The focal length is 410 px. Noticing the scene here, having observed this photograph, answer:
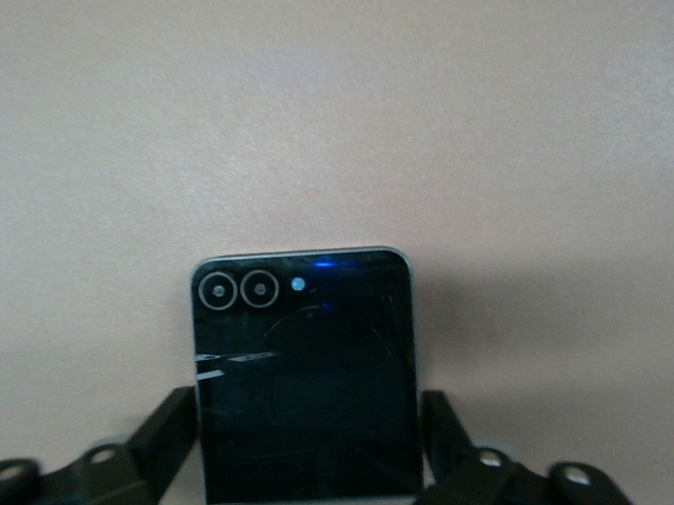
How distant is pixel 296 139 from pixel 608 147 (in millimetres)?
110

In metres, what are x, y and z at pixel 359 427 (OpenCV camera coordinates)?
(0.006, 0.055, 0.129)

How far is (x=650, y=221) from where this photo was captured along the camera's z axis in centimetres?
14.2

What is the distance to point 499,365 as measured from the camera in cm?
14.5

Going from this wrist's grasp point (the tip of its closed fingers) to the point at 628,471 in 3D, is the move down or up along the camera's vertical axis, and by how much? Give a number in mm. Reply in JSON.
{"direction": "down", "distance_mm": 19}

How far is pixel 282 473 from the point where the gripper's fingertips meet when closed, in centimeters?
3.7

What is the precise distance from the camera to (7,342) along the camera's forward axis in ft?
0.48

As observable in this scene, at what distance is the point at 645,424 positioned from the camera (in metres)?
0.14

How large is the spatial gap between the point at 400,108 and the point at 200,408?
0.396 ft

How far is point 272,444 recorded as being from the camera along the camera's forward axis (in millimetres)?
129

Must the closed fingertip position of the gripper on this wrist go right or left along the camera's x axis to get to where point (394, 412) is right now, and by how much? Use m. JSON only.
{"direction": "right", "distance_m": 0.028}

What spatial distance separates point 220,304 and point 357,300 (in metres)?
0.04

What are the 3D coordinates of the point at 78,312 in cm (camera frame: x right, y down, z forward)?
(-9.4, 2.1, 14.6)

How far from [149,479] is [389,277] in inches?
3.58

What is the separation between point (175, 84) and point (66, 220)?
2.45 inches

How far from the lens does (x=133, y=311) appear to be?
145 mm

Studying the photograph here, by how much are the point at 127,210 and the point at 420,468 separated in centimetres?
13.3

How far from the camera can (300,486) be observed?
0.13 m

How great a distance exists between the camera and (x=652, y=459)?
0.14m

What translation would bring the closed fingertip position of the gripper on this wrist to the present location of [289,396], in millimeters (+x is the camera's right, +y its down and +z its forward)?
(-5, -15, -35)

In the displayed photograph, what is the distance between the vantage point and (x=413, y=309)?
13.0cm

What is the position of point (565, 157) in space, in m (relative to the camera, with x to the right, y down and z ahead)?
(0.079, -0.034, 0.142)
